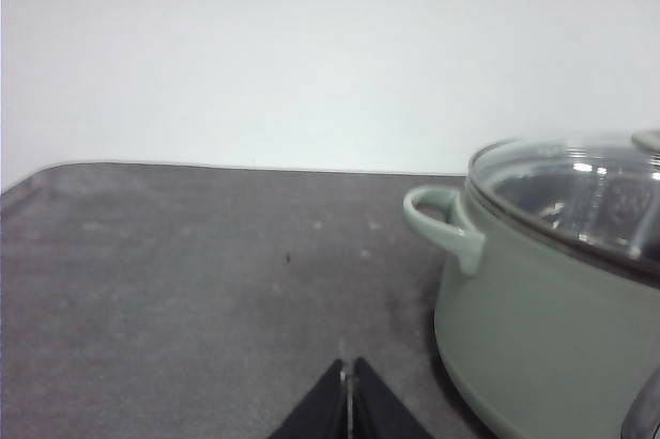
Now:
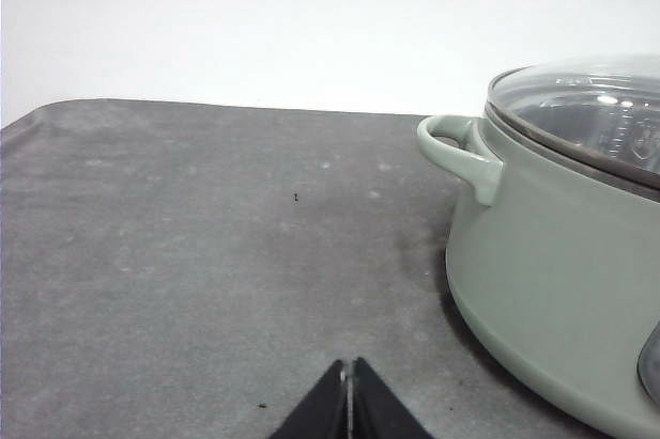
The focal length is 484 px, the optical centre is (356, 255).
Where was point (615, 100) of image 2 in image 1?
[591, 168]
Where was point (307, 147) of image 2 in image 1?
[299, 207]
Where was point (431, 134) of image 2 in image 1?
[416, 206]
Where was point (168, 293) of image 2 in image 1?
[160, 359]
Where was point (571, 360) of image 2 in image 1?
[558, 429]
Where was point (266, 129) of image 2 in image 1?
[260, 190]
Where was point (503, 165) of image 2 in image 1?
[484, 239]
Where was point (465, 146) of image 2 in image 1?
[449, 218]
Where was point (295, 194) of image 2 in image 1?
[287, 255]
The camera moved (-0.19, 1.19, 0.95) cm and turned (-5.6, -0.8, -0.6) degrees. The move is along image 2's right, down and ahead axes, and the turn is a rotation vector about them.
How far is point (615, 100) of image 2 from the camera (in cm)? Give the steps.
In image 1: (591, 168)
Lens distortion: small
Corrected for the turn = (591, 168) rotated by (5.6, 0.8, 0.6) degrees = (606, 120)
Parallax in y = 120 - 100 = 20 px
Pixels from centre = 120 - 255 = -135 px
Depth = (focal length * move down - pixels from centre * move ahead) / parallax = (484 * 1.19 - (-135) * 0.95) / 20 = (575.96 - (-128.25)) / 20 = 704.21 / 20 = 35.2 cm
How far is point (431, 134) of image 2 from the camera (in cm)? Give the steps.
In image 1: (416, 206)
Lens distortion: small
Corrected for the turn = (416, 206) rotated by (5.6, 0.8, 0.6) degrees = (425, 158)
Parallax in y = 158 - 134 = 24 px
Pixels from centre = 158 - 255 = -97 px
Depth = (focal length * move down - pixels from centre * move ahead) / parallax = (484 * 1.19 - (-97) * 0.95) / 24 = (575.96 - (-92.15)) / 24 = 668.11 / 24 = 27.8 cm
